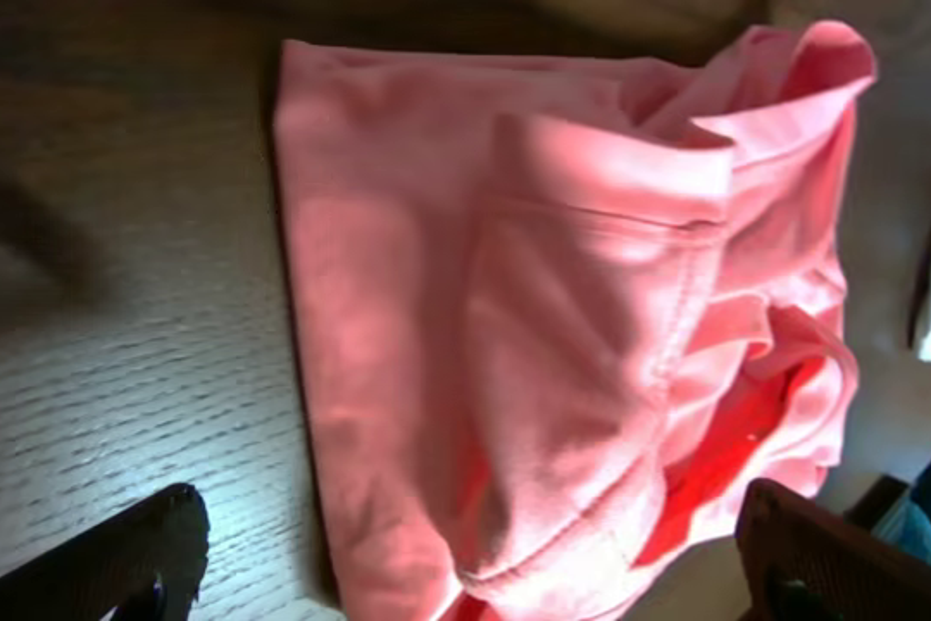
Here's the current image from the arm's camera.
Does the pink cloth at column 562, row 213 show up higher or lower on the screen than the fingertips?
Higher.
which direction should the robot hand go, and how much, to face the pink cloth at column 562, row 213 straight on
Right by 0.020 m; up by 0.042 m.
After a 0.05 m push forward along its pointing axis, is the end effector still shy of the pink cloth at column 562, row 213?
No.
